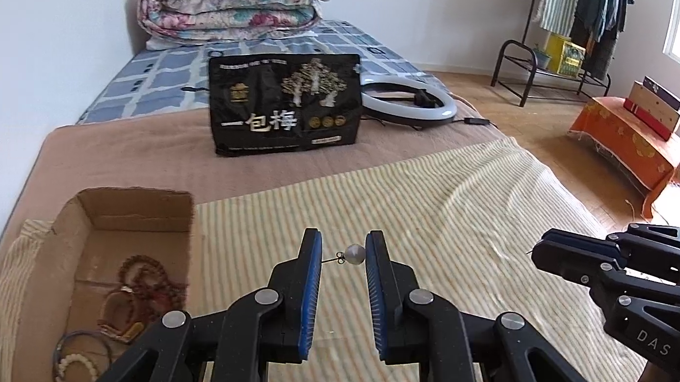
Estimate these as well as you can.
> Look at the striped cloth @ 438,206: is the black snack bag @ 286,103 to its left or its right in the photo?
left
> If the cardboard box @ 139,204 were picked up and set down at the black snack bag @ 286,103, which way would it have moved across the image: left or right?
right
> Does the black snack bag @ 286,103 have a width smaller than 5 inches? Yes or no?
No
> In terms of the image's left and right, which way does the pearl stud earring go to reach the cardboard box @ 139,204?
left
> Image-space vertical direction needed to move the pearl stud earring onto the black snack bag @ 286,103: up or down?
up
> Against the black snack bag @ 286,103, is the striped cloth @ 438,206 down or up in the picture?
down
